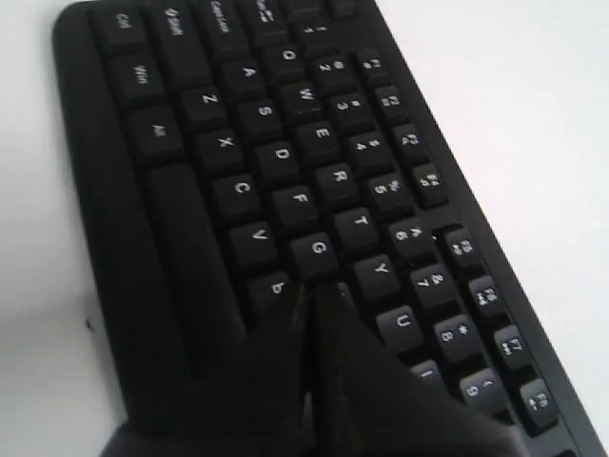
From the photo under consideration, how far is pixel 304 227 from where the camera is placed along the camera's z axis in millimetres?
170

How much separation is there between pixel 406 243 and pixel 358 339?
9.4 cm

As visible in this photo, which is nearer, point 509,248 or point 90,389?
point 90,389

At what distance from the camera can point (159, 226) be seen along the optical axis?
157 millimetres

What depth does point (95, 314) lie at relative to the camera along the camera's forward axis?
158 mm

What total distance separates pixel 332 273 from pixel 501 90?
0.157 metres

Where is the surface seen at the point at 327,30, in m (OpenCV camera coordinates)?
(0.010, -0.078, 0.207)

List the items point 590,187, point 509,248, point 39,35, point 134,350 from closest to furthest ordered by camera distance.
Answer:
point 134,350 < point 39,35 < point 509,248 < point 590,187

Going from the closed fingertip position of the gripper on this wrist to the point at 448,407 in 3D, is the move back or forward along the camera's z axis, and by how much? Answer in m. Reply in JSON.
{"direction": "back", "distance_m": 0.057}

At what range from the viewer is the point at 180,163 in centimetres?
16.7

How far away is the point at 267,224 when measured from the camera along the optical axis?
166 mm

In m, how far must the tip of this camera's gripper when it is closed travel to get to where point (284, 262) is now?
0.048

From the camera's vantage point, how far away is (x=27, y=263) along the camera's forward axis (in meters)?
0.158

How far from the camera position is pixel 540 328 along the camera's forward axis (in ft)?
0.584

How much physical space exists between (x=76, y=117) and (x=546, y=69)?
0.245 metres

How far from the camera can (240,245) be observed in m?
0.160

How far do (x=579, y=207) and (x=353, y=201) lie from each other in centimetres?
13.3

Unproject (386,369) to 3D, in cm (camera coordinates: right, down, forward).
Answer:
(1.3, 2.6, 7.5)

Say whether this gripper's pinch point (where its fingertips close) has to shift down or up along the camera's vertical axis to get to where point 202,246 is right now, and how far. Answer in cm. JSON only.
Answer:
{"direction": "up", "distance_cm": 2.1}

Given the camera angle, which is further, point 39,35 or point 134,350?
point 39,35

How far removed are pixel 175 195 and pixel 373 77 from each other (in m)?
0.099

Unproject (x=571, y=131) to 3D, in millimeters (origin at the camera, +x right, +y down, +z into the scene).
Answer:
(144, -41, 255)

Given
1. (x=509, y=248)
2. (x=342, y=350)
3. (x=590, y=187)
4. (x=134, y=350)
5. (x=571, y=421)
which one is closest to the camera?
(x=342, y=350)

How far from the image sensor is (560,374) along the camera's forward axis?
173 millimetres

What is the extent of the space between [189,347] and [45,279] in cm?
5.6

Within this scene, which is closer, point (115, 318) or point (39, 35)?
point (115, 318)

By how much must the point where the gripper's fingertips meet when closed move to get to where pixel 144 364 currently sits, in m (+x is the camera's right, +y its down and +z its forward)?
(-0.050, 0.014, 0.024)
